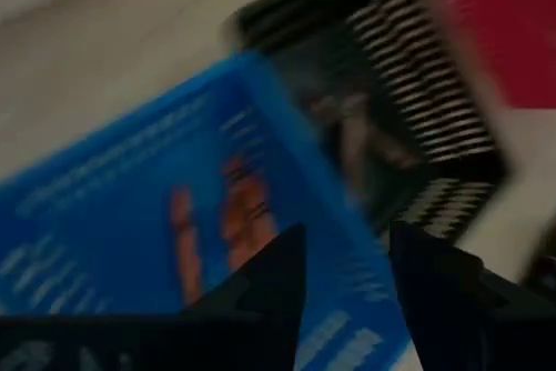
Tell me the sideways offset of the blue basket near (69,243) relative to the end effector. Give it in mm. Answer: Left 123 mm.
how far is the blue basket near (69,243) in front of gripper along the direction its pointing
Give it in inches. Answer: Approximately 1.7 in.
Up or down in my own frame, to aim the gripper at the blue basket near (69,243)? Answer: Down.
